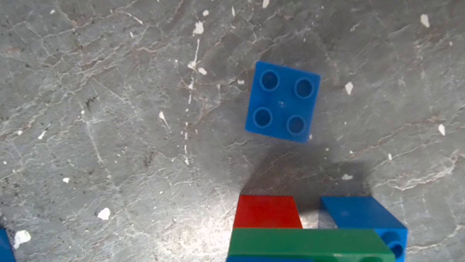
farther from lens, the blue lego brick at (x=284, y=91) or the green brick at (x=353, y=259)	The blue lego brick.
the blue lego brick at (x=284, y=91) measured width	2.9 cm.
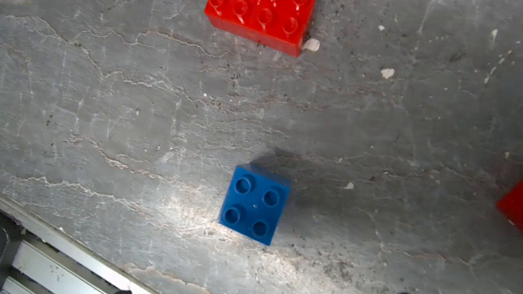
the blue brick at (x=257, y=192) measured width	3.1 cm.
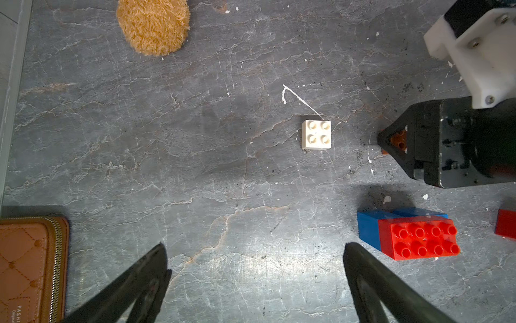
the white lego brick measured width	3.5 cm.
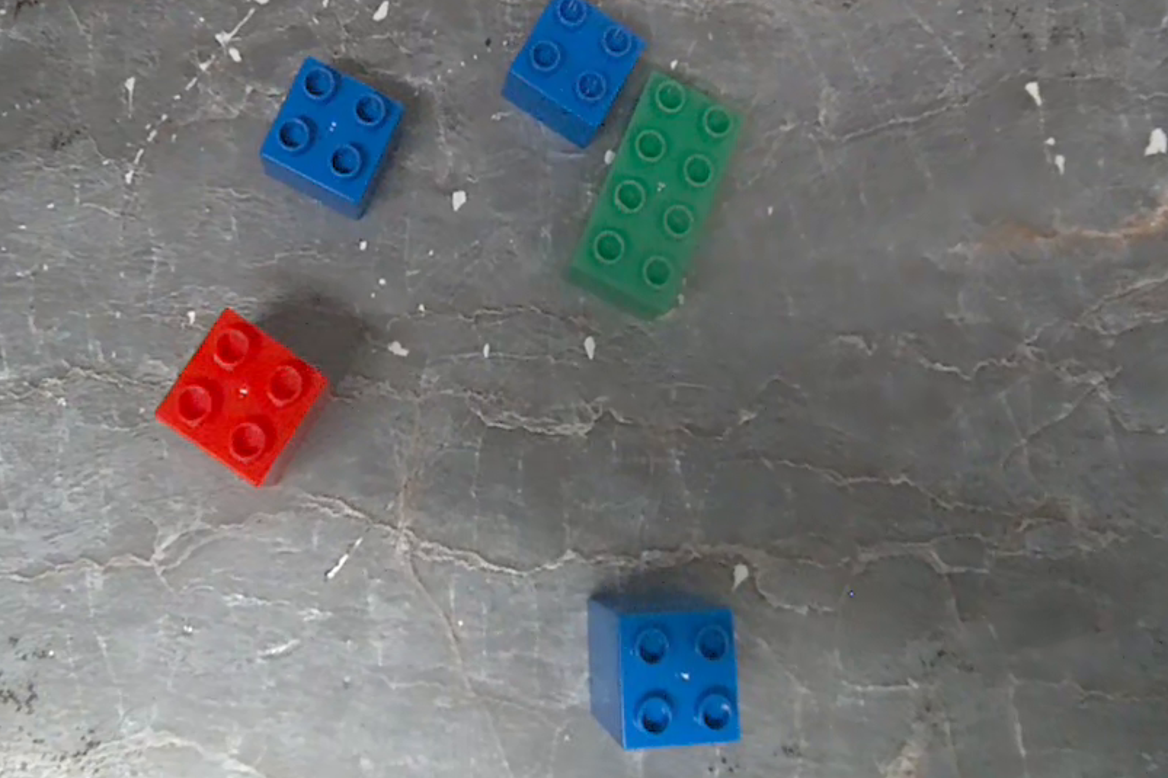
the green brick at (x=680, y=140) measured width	3.2 cm.
